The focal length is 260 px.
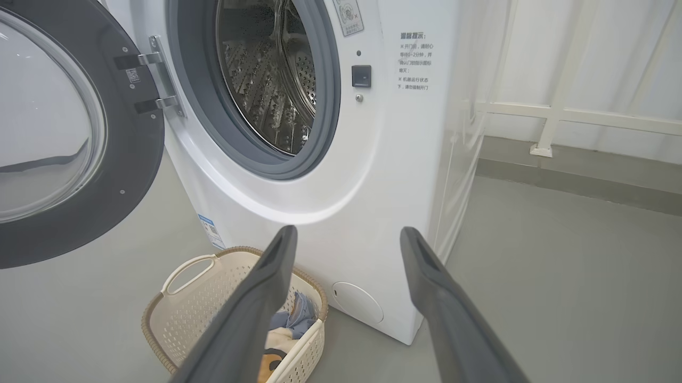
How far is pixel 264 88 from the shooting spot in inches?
22.63

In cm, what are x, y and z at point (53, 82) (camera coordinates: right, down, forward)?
(-43.4, -19.6, 37.1)

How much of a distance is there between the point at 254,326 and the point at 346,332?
0.52 metres

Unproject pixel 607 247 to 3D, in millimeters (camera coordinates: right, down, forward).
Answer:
(718, 95, 669)

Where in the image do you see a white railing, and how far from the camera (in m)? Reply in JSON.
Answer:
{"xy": [549, 122], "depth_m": 0.927}

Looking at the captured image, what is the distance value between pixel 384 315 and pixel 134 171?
1.761 feet

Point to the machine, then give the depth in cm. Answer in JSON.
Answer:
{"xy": [373, 176], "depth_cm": 32.0}

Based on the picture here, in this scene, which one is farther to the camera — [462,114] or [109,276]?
[109,276]

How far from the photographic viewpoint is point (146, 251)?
2.614 feet

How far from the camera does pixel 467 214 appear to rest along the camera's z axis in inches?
32.63

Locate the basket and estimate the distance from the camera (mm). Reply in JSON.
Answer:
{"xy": [187, 314], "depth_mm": 516}

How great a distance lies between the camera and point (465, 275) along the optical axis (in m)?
0.64

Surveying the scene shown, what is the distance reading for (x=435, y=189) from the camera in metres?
0.29

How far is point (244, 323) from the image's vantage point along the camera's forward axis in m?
0.07

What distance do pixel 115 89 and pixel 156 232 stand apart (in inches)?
22.74

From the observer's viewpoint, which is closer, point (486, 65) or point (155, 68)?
point (486, 65)

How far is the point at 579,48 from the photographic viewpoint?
2.576ft

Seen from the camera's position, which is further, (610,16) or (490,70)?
(610,16)

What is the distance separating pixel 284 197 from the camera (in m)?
0.47

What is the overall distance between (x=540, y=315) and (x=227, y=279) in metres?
0.68
